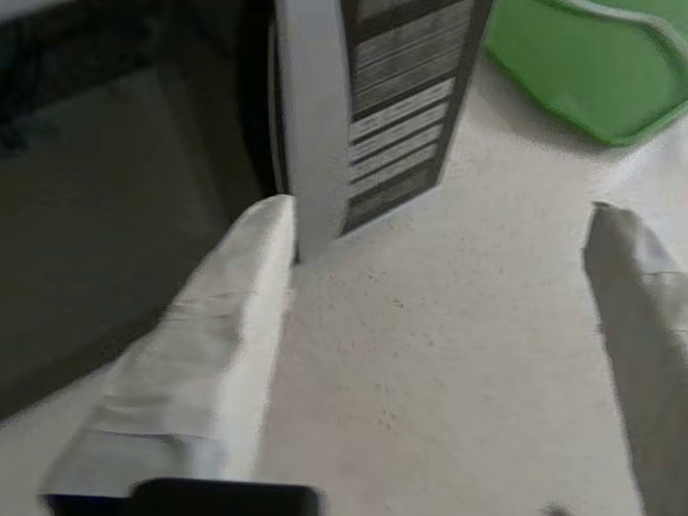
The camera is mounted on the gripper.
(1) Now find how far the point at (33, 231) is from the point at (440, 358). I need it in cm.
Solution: about 24.4 centimeters
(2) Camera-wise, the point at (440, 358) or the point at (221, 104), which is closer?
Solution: the point at (221, 104)
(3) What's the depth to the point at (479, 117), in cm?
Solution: about 45.0 centimeters
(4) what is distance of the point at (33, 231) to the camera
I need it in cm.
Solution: about 22.5 centimeters
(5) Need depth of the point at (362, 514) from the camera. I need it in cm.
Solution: about 33.4 centimeters
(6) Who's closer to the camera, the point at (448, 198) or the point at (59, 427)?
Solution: the point at (59, 427)
